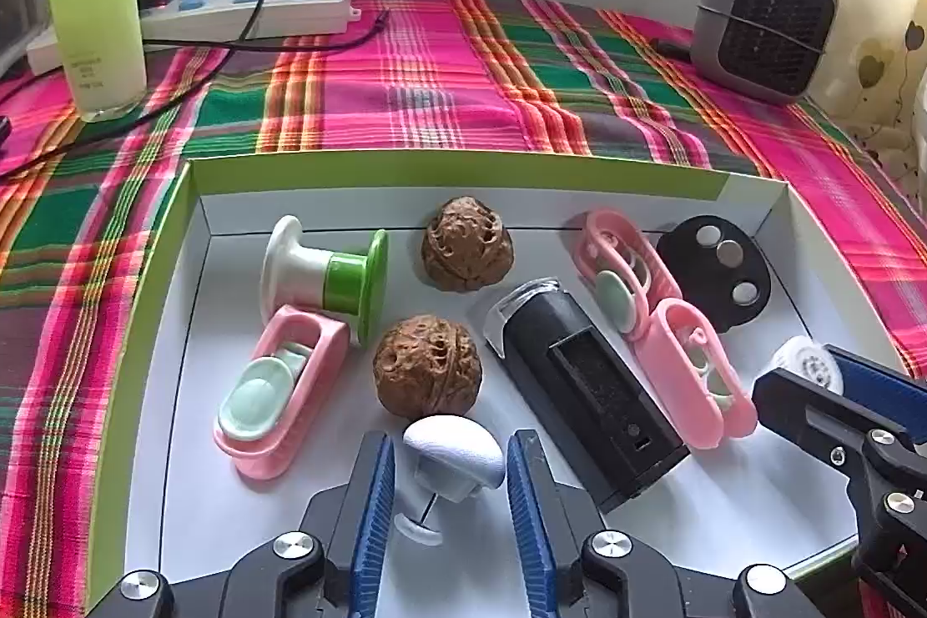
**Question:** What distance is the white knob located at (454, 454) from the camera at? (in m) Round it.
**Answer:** about 0.11 metres

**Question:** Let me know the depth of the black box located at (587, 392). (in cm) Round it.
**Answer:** about 13 centimetres

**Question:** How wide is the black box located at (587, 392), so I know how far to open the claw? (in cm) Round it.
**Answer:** about 3 centimetres

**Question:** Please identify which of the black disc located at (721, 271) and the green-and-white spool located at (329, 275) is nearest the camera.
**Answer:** the green-and-white spool

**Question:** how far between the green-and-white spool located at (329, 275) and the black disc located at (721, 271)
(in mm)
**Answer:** about 135 millimetres

